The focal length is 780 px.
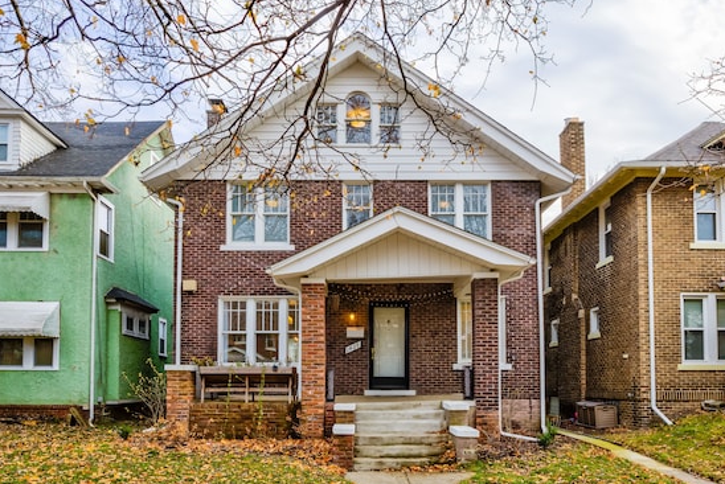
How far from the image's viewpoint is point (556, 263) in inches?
934

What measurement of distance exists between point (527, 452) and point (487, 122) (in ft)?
23.7

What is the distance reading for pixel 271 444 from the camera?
508 inches

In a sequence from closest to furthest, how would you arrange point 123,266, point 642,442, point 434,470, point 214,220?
point 434,470 < point 642,442 < point 214,220 < point 123,266

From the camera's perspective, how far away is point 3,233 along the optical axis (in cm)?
1796

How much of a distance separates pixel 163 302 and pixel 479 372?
13660mm

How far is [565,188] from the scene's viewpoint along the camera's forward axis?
16987mm

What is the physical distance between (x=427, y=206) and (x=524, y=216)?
211 cm

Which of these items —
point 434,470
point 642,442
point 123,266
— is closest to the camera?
point 434,470

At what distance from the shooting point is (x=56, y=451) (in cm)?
1149

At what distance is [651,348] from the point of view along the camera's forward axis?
1669 cm

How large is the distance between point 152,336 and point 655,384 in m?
13.8

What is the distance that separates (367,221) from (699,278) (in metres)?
8.34

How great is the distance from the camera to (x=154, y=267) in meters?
23.5

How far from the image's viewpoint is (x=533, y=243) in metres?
16.9

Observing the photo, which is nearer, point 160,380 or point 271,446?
point 271,446

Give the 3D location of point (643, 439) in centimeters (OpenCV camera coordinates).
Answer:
(537, 378, 1479)

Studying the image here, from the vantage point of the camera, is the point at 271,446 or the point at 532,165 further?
the point at 532,165

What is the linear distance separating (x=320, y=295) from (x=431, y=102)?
5445 mm

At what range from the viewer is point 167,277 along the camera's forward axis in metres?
25.1

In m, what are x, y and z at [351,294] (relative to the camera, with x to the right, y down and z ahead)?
(-0.25, 1.15, 17.03)

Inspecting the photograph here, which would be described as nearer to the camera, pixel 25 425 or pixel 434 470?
pixel 434 470

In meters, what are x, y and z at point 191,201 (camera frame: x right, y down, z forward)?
(-3.75, -0.88, 17.00)
